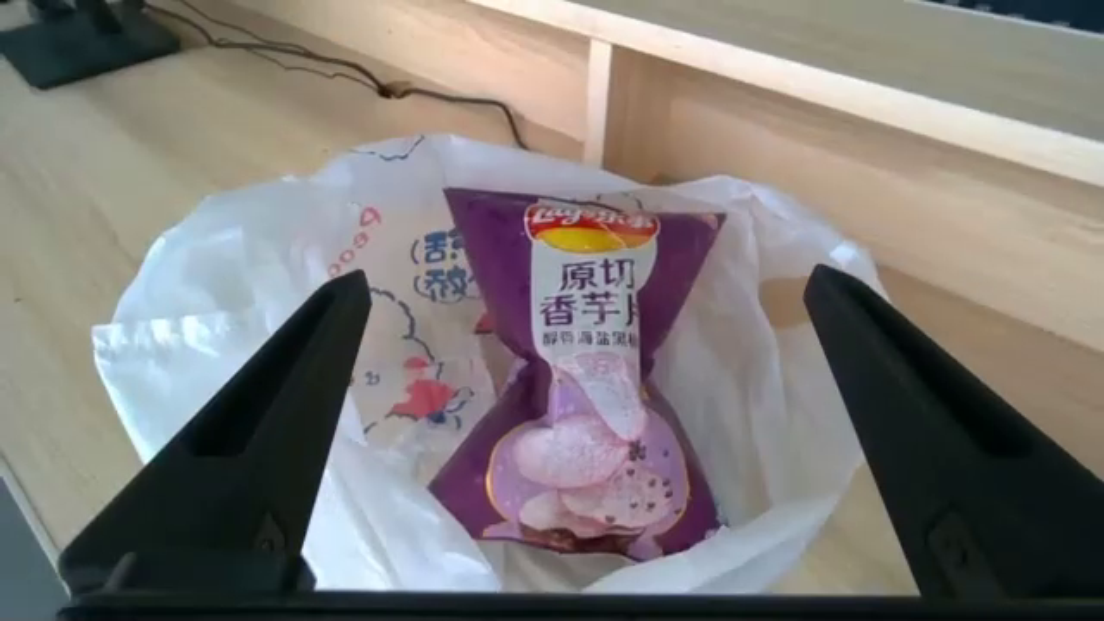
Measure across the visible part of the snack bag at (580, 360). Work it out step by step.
Actual span ≈ 16.3 cm
Edges: (571, 551), (589, 203)
Apparent span = √((589 - 571)² + (551 - 203)²) = 348 px
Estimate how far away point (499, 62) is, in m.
0.579
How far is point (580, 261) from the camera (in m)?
0.255
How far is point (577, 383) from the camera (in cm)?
22.4
